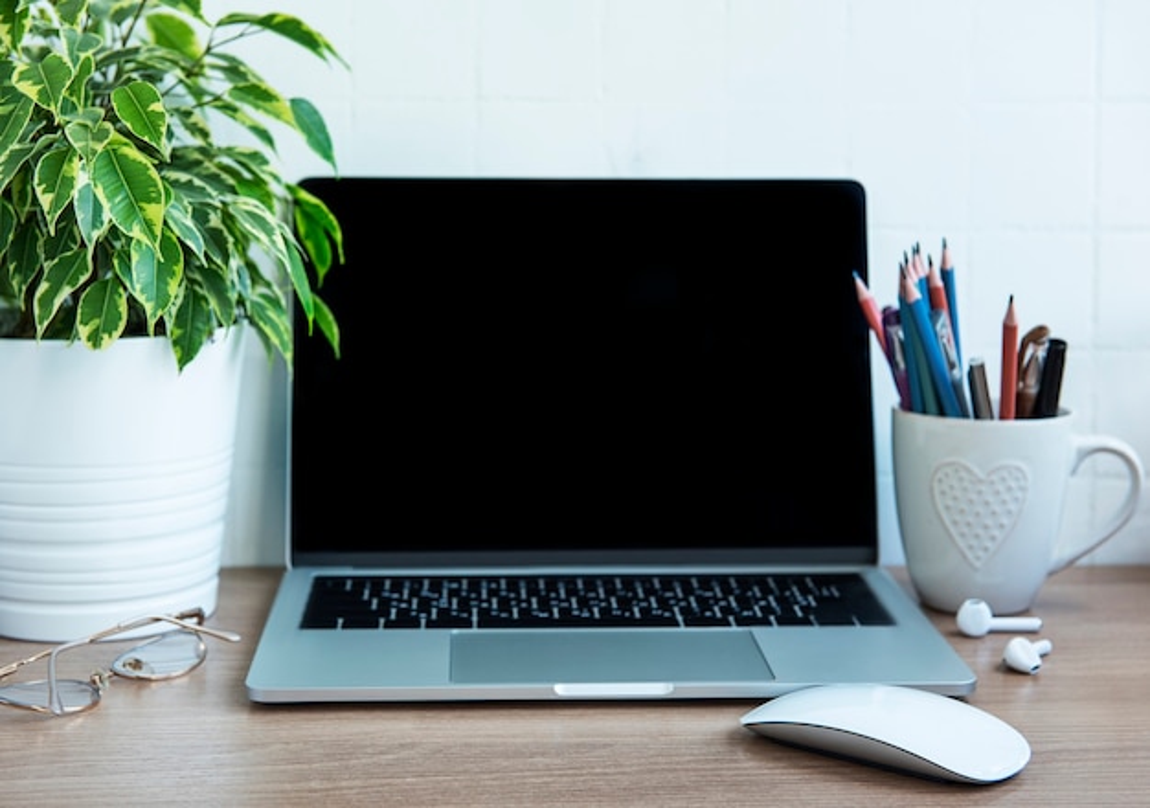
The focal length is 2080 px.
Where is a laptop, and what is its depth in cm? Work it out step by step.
Pixel: (588, 448)
Edges: (291, 460), (869, 443)
Size in the image = √((869 - 291)² + (460 - 443)²) = 578 px
True size ≈ 29.5 cm
Distance from the camera = focal length · true size / size in the image = 2080 · 29.5 / 578 = 106.2 cm
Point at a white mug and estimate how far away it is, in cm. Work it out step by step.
Pixel: (994, 504)
Edges: (899, 524), (1143, 472)
Size in the image = √((1143 - 899)² + (524 - 472)²) = 249 px
True size ≈ 11.9 cm
Distance from the camera = focal length · true size / size in the image = 2080 · 11.9 / 249 = 99.4 cm
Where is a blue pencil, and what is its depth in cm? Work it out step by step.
Pixel: (930, 349)
Edges: (906, 276), (954, 417)
Size in the image = √((954 - 906)² + (417 - 276)²) = 149 px
True size ≈ 7.1 cm
Distance from the camera = focal length · true size / size in the image = 2080 · 7.1 / 149 = 99.1 cm
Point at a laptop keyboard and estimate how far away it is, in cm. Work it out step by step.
Pixel: (588, 601)
Edges: (307, 606), (875, 601)
Size in the image = √((875 - 307)² + (606 - 601)²) = 568 px
True size ≈ 27.3 cm
Distance from the camera = focal length · true size / size in the image = 2080 · 27.3 / 568 = 100.0 cm
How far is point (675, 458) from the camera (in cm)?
106.4
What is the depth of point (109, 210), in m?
0.867
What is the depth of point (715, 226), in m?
1.068
